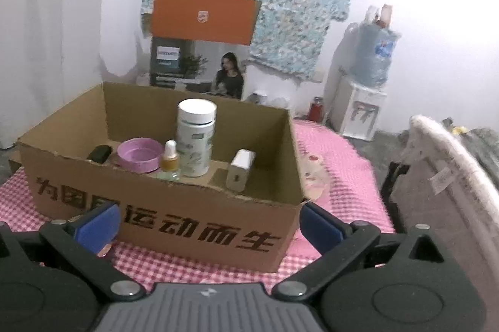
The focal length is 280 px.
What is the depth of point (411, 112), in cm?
177.6
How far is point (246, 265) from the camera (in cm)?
28.1
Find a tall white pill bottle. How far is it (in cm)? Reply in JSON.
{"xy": [196, 142], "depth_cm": 41.1}
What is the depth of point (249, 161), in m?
0.418
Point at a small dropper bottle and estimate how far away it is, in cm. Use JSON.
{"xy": [170, 160], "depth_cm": 39.0}
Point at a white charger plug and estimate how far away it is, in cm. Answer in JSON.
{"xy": [241, 170], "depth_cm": 40.2}
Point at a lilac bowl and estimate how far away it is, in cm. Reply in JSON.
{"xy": [139, 155], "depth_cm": 44.6}
